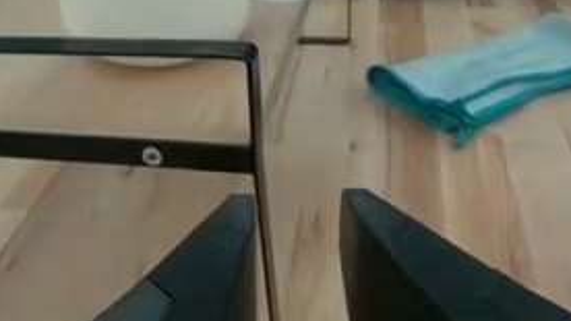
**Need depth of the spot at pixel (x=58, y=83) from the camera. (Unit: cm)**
26.3

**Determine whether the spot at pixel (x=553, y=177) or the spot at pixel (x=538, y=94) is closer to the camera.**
spot at pixel (x=553, y=177)

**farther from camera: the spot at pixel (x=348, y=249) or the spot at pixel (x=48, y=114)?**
spot at pixel (x=48, y=114)

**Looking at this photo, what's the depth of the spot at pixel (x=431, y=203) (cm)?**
43.4

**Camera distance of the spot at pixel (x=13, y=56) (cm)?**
28.5

